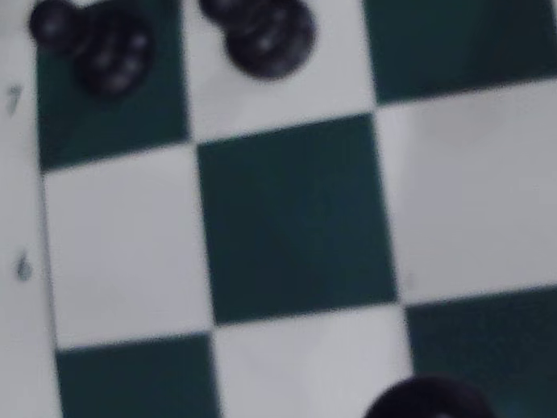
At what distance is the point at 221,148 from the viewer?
199 millimetres

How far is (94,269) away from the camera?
0.669ft

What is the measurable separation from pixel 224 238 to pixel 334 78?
38 mm

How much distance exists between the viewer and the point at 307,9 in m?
0.196

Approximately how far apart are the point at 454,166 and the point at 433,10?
0.032 m

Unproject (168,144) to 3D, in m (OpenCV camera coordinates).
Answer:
(-0.023, -0.013, 0.203)

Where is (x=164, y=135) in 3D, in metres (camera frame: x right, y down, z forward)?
(-0.024, -0.015, 0.203)

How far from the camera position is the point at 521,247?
0.176 m

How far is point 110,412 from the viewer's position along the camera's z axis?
0.649 feet

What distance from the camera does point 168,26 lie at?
0.207 metres

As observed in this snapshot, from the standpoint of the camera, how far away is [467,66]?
185 millimetres

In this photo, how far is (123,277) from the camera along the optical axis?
20.1cm

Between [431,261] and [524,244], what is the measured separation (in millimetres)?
17

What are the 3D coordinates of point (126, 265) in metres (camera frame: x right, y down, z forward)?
(-0.031, 0.011, 0.201)

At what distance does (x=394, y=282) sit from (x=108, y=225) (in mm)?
62

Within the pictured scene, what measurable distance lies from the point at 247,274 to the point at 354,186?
27mm

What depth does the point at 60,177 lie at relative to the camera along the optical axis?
21.0cm

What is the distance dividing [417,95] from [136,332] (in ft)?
0.238
